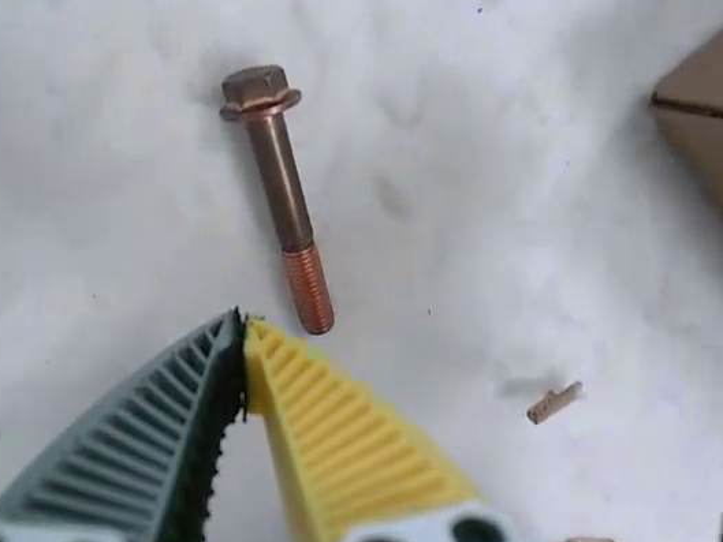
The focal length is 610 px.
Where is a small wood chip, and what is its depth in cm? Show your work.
Position in the image: (552, 402)
Endpoints: (528, 418), (581, 383)
Size in pixels = sqrt((581 - 528)**2 + (418 - 383)**2) = 64 px
True size ~ 2.0 cm
Distance = focal length * true size / size in pixels = 610 * 2.0 / 64 = 19.1 cm
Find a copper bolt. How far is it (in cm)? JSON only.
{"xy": [279, 194], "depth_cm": 16.6}
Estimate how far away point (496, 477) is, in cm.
20.4
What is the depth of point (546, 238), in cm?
18.3
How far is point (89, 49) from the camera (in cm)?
16.4
